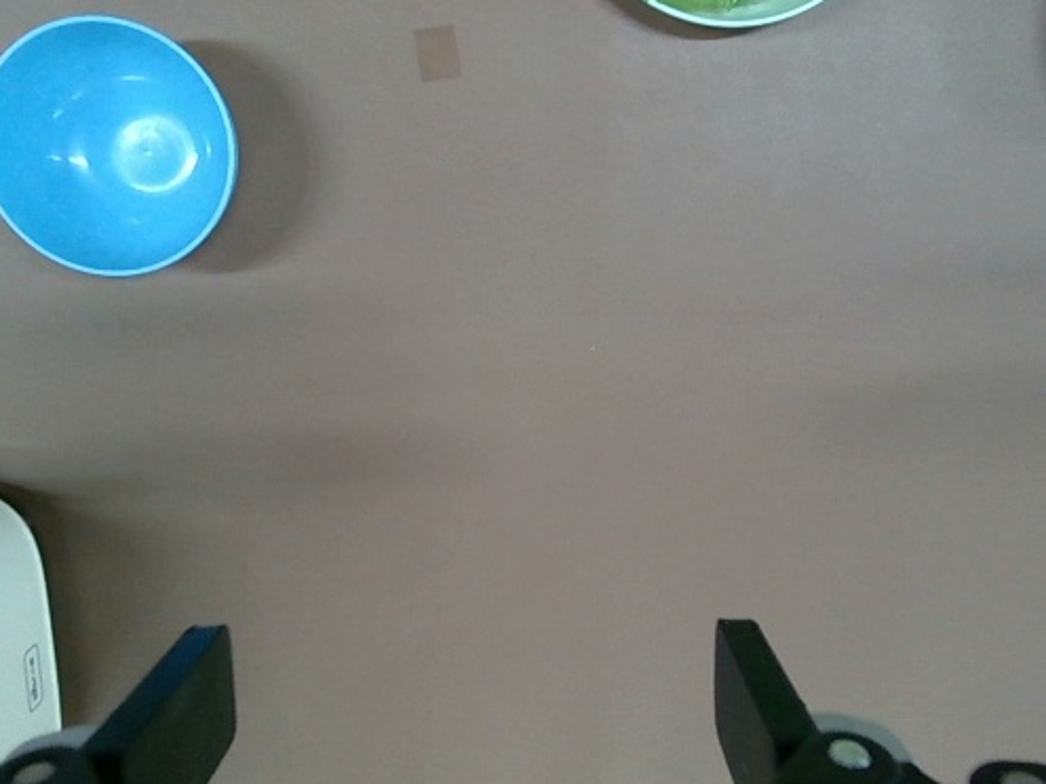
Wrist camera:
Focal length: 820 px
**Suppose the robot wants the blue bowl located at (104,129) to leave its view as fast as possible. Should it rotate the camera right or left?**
Right

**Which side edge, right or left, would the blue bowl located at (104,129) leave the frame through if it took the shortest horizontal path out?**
Left

